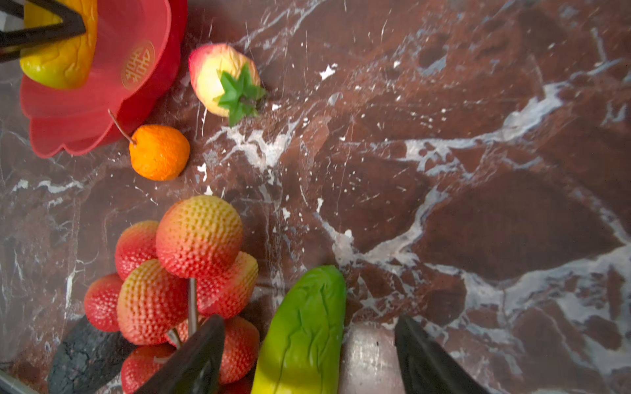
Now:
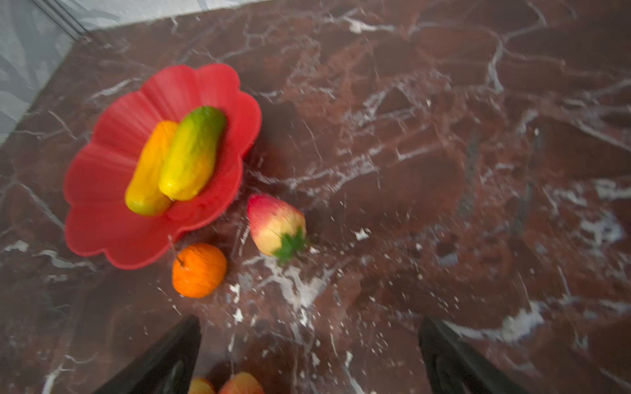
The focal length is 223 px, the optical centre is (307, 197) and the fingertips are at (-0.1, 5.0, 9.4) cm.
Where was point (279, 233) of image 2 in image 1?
[216, 73]
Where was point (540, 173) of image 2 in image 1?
out of view
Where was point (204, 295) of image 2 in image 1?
[167, 175]
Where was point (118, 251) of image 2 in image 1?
[73, 142]
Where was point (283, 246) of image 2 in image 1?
[226, 91]
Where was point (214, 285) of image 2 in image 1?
[175, 163]
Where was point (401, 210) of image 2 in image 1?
[374, 28]
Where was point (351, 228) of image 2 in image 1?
[314, 69]
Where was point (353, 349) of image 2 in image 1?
[323, 194]
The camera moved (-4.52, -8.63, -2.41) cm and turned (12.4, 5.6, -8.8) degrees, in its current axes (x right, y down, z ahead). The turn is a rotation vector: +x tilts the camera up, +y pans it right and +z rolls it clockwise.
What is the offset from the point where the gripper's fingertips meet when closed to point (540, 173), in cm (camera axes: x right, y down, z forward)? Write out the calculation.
Match in image 1: out of view, so can't triangulate
Depth by eye ≈ 20.5 cm
Right of the camera = (x - centre x) * depth / focal length = (540 - 307) * 20.5 / 223 = 21.4 cm
Down from the camera = (y - centre y) * depth / focal length = (173 - 197) * 20.5 / 223 = -2.2 cm
From the fingertips = (right, down, depth) - fingertips = (21.4, -2.2, 20.5) - (-0.1, 5.0, 9.4) = (21.5, -7.2, 11.1) cm
Would the fingertips close on that exact spot? no
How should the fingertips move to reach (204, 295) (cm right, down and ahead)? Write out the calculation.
Match in image 1: (167, 175)
Lens distortion: small, but non-square pixels can throw off triangulation
Depth by eye ≈ 21.5 cm
Right of the camera ≈ -9.9 cm
Down from the camera ≈ 8.8 cm
From the fingertips = (right, down, depth) - fingertips = (-9.9, 8.8, 21.5) - (-0.1, 5.0, 9.4) = (-9.8, 3.8, 12.1) cm
Would the fingertips close on that exact spot? no
